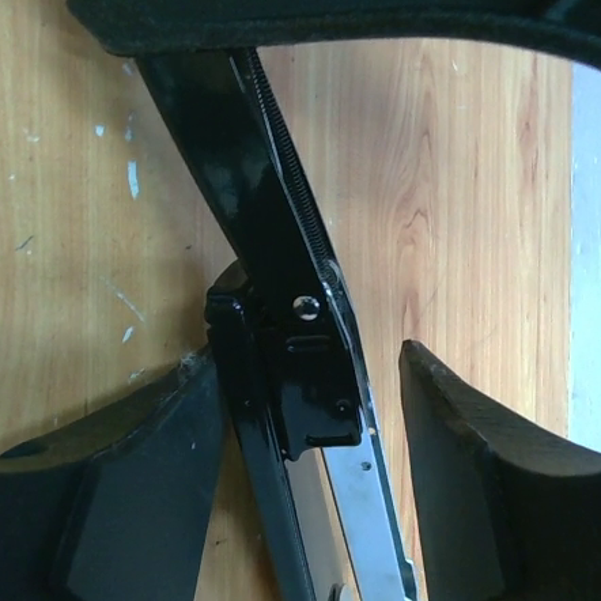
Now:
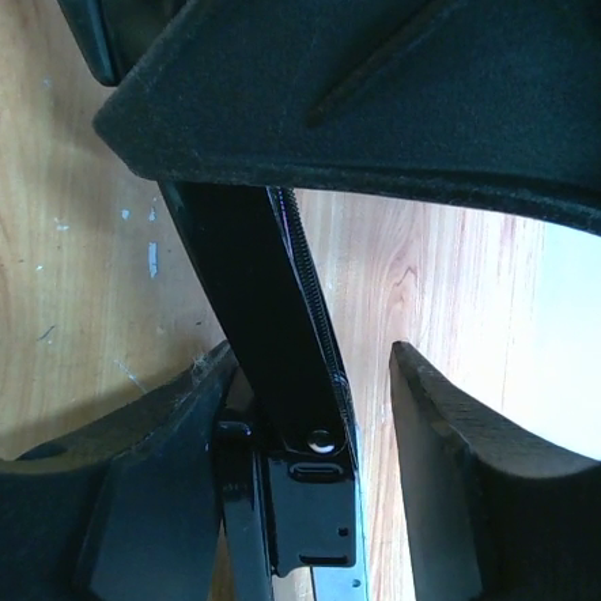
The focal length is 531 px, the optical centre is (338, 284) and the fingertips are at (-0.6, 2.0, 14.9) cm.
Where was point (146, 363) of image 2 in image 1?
[134, 282]
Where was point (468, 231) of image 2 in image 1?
[483, 177]
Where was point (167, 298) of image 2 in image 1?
[152, 219]
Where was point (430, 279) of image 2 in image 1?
[443, 224]
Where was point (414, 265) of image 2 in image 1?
[423, 208]
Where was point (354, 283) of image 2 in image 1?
[357, 221]
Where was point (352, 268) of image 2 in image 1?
[354, 205]
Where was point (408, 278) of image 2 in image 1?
[418, 220]
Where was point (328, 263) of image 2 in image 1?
[326, 198]
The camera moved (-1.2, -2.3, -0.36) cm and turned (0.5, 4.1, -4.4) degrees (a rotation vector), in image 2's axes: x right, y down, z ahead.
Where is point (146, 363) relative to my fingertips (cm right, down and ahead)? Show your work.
In image 1: (134, 282)
Lens distortion: small
Corrected for the turn = (134, 282) rotated by (-0.5, -4.1, 4.4) degrees = (90, 269)
Disparity in y = 269 - 363 = -94 px
Pixels from centre = 269 - 284 = -15 px
Depth = (focal length * move down - pixels from centre * move ahead) / disparity = (531 * (-2.3) - (-15) * (-0.36)) / (-94) = (-1221.3 - 5.4) / (-94) = -1226.7 / (-94) = 13.1 cm
Right of the camera = (x - centre x) * depth / focal length = (146 - 338) * 13.1 / 531 = -4.7 cm
Down from the camera = (y - centre y) * depth / focal length = (363 - 284) * 13.1 / 531 = 1.9 cm
From the fingertips = (right, down, depth) - fingertips = (-4.7, 1.9, 13.1) - (-0.6, 2.0, 14.9) = (-4.1, -0.1, -1.8) cm
Between the fingers? maybe
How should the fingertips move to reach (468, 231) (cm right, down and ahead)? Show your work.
In image 1: (483, 177)
Lens distortion: small
Corrected for the turn = (483, 177) rotated by (-0.5, -4.1, 4.4) degrees = (450, 193)
Disparity in y = 193 - 231 = -38 px
Pixels from centre = 193 - 284 = -91 px
Depth = (focal length * move down - pixels from centre * move ahead) / disparity = (531 * (-2.3) - (-91) * (-0.36)) / (-38) = (-1221.3 - 32.76) / (-38) = -1254.06 / (-38) = 33.0 cm
Right of the camera = (x - centre x) * depth / focal length = (468 - 338) * 33.0 / 531 = 8.1 cm
Down from the camera = (y - centre y) * depth / focal length = (231 - 284) * 33.0 / 531 = -3.3 cm
From the fingertips = (right, down, depth) - fingertips = (8.1, -3.3, 33.0) - (-0.6, 2.0, 14.9) = (8.7, -5.3, 18.1) cm
Between the fingers? no
